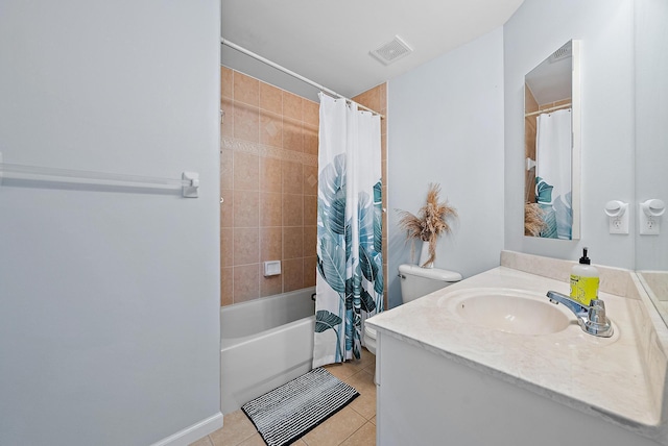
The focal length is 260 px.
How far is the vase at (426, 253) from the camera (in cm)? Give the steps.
Endpoints: (428, 241), (424, 267)
Actual span ≈ 19.2 cm
Apparent span = sqrt((428 - 424)^2 + (267 - 241)^2) = 26 px
Distance = focal length * actual span / apparent span = 260 * 19.2 / 26 = 192.0 cm
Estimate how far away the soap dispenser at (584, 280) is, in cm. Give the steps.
Endpoints: (584, 247), (584, 305)
Actual span ≈ 19.1 cm
Apparent span = 305 - 247 = 58 px
Distance = focal length * actual span / apparent span = 260 * 19.1 / 58 = 85.6 cm
